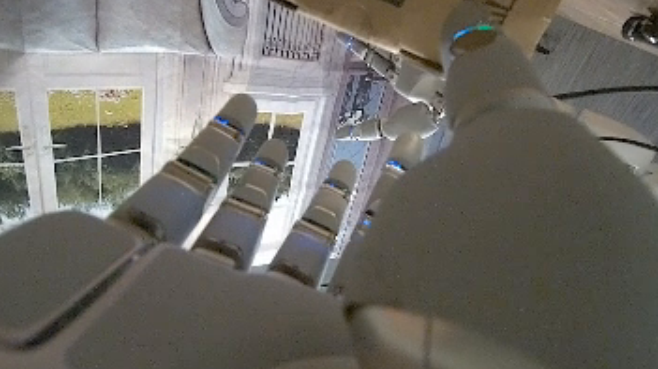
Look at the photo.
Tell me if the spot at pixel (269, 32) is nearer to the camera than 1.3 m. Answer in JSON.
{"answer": true}
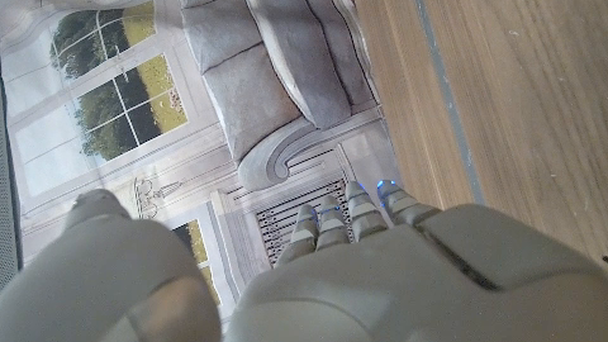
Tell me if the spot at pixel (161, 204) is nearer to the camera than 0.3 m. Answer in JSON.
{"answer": false}
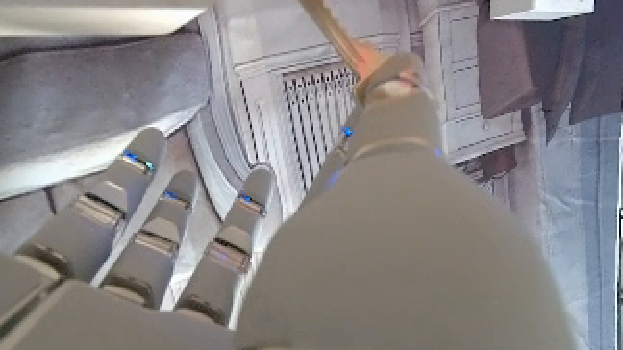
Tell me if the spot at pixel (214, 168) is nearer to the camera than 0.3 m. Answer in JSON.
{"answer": false}
